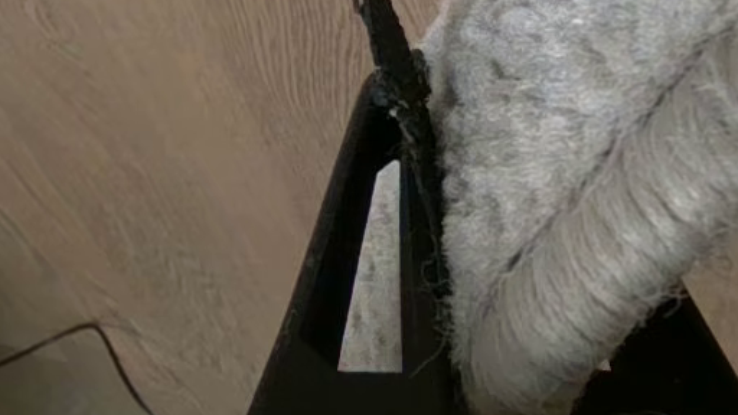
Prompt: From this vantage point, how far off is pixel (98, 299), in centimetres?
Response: ~104.0 cm

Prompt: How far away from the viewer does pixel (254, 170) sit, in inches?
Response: ~28.2 in

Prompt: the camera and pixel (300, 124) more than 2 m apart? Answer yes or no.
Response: No

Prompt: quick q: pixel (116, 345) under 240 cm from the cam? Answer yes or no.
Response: Yes

